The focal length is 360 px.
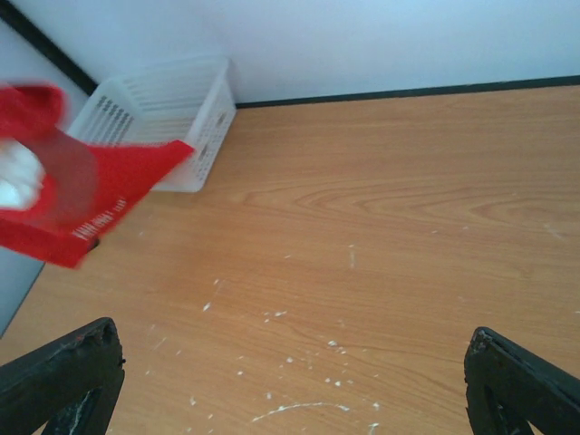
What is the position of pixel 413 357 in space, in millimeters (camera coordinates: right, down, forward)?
(130, 149, 371)

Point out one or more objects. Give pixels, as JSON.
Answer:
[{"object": "shirt", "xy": [91, 196]}]

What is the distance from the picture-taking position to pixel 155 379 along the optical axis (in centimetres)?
48.0

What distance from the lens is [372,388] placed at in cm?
37.3

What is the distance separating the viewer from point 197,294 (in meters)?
0.52

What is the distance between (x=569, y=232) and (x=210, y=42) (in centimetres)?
58.4

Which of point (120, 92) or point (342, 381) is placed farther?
point (120, 92)

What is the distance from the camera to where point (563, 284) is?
1.147ft

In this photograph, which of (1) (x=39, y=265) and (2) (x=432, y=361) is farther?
(1) (x=39, y=265)

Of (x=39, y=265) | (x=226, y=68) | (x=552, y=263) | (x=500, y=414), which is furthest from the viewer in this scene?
(x=39, y=265)

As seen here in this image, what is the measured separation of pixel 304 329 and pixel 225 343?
0.11m

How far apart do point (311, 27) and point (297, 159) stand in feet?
0.64

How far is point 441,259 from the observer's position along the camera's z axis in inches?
16.05

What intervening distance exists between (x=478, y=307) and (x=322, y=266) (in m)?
0.18

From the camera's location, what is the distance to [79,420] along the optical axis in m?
0.08

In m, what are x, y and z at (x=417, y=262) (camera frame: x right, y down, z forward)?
(0.150, 0.055, 0.418)

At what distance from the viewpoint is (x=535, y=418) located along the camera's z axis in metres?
0.07

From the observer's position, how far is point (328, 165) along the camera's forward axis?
541mm
